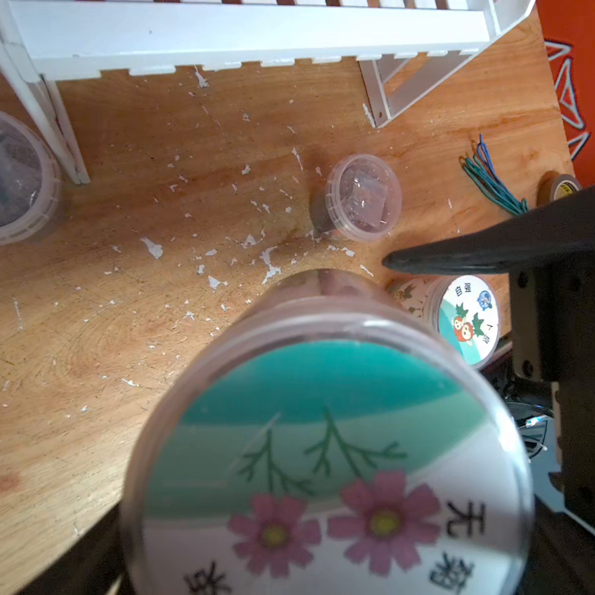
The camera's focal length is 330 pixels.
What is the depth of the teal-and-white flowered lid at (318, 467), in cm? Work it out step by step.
True size ≈ 6.9 cm
Edges: (151, 467), (516, 467)
Size in pixels = 516 - 151 = 365 px
Depth = focal length * true size / size in pixels = 330 * 6.9 / 365 = 6.2 cm
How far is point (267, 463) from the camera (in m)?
0.06
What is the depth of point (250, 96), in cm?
30.6
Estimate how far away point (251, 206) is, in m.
0.30
